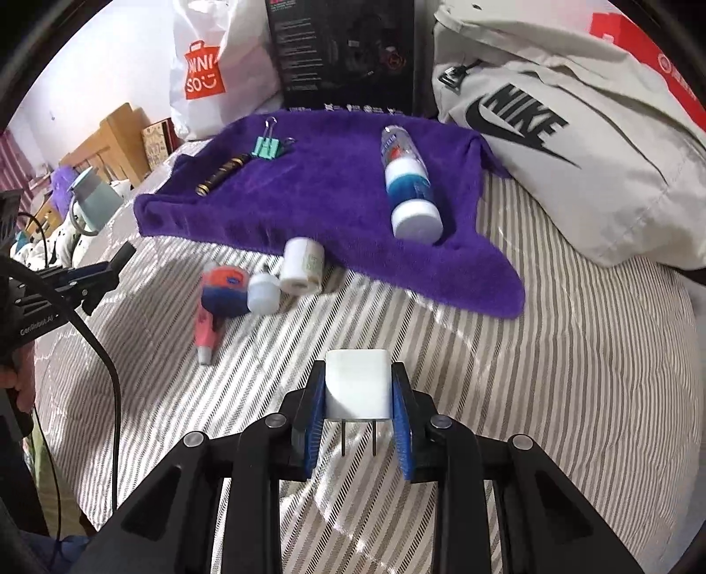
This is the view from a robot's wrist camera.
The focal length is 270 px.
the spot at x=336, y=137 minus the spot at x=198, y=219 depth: 0.09 metres.
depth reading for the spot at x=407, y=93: 0.29 metres.
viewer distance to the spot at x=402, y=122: 0.27 metres.
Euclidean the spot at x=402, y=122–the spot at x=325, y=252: 0.20 metres.
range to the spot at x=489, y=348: 0.16 metres.
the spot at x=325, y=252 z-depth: 0.19 metres.
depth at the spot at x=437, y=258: 0.15 metres.
